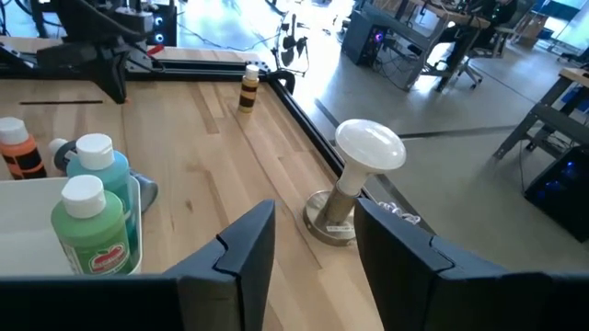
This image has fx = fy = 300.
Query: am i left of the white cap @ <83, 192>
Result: No
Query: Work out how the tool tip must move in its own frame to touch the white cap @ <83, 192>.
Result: 16.7 cm to the left, 4.3 cm down, 10.4 cm forward
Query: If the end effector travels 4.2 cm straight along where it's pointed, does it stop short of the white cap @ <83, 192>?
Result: Yes
